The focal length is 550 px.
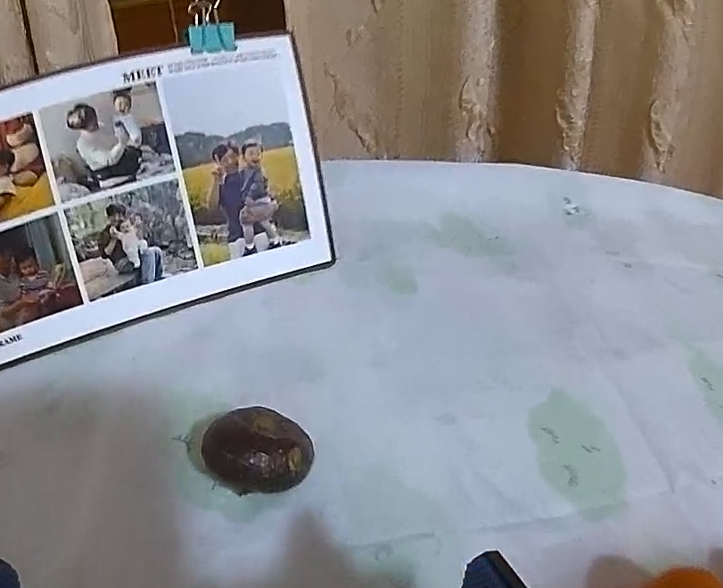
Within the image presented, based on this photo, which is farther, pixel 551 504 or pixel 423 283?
pixel 423 283

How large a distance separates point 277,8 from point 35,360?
20.57 inches

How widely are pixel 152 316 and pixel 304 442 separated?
0.449 feet

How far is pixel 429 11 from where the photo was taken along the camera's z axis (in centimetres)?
55.0

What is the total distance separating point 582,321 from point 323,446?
18.0 cm

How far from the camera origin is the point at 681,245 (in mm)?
419

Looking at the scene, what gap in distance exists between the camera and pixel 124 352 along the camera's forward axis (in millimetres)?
260

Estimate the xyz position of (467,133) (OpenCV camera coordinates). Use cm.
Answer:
(12.4, -18.2, 59.5)

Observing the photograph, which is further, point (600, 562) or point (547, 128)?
point (547, 128)

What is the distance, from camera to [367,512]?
0.192 metres

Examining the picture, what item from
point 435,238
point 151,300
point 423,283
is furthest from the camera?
point 435,238

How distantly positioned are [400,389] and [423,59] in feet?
1.521

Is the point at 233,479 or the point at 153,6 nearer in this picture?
the point at 233,479

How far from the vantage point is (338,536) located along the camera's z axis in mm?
181

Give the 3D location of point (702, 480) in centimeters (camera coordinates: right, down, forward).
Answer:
(16.7, 7.5, 21.4)

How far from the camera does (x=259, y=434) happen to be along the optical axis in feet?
0.614

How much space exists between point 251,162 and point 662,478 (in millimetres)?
264

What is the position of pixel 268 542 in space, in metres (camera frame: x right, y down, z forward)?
(-0.031, 0.087, 0.177)

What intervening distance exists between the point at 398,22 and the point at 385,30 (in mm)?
18

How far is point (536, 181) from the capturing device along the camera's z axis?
446mm

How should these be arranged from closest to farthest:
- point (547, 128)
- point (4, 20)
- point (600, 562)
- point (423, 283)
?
1. point (600, 562)
2. point (423, 283)
3. point (4, 20)
4. point (547, 128)

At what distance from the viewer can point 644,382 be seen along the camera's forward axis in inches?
10.53

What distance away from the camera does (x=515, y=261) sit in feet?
1.175
